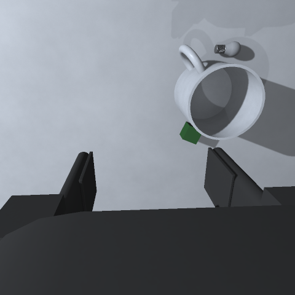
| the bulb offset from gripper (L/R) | right by 5.1 inches |
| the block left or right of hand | right |
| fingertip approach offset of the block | 9.0 inches |
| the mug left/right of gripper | right |
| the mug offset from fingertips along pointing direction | 9.8 inches |
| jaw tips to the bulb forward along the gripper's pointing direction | 9.3 inches |
